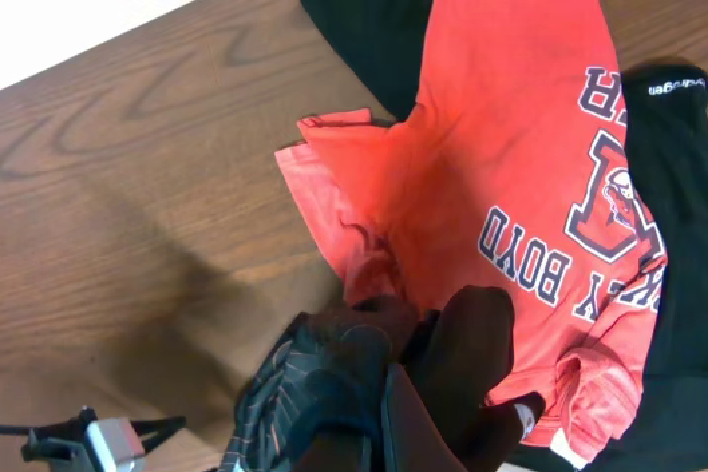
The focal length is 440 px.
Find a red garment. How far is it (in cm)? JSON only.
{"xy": [479, 195], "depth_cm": 40.4}
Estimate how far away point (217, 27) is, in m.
0.500
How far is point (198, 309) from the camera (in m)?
0.465
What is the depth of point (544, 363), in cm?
38.0
